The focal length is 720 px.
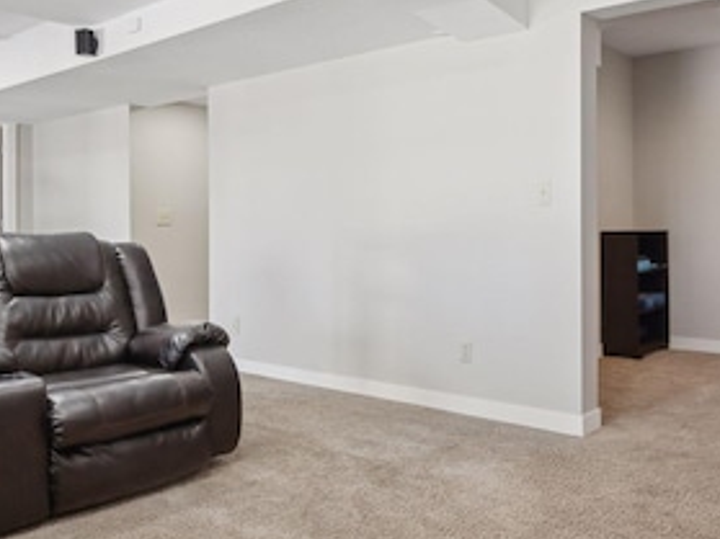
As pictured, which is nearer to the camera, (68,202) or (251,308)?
(251,308)

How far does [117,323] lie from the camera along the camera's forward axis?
11.9ft

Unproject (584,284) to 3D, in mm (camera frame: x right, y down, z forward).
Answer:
(1165, 72, 3602)

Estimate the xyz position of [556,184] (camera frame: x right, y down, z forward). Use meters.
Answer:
(1.04, -0.45, 3.65)

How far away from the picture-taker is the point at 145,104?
6183 millimetres

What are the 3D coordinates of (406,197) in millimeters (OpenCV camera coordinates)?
(308, -457, 4407)

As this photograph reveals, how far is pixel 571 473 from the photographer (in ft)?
10.2

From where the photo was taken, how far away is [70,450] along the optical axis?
2.89 m

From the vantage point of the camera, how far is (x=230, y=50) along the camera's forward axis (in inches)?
172

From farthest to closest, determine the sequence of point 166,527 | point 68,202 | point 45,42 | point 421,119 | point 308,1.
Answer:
point 68,202
point 45,42
point 421,119
point 308,1
point 166,527

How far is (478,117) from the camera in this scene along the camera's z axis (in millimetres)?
3970

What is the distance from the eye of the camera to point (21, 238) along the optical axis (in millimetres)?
3540

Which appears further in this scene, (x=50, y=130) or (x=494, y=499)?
(x=50, y=130)

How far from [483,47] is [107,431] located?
2.66 metres

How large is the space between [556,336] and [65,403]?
228cm

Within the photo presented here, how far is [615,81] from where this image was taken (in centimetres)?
571

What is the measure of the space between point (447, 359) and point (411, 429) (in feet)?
1.85

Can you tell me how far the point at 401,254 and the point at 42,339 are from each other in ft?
6.55

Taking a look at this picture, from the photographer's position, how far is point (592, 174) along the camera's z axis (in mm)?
3613

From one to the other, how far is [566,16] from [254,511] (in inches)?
107

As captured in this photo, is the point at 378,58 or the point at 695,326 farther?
the point at 695,326

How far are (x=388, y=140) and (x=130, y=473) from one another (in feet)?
7.87

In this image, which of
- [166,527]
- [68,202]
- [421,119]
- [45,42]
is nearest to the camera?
[166,527]
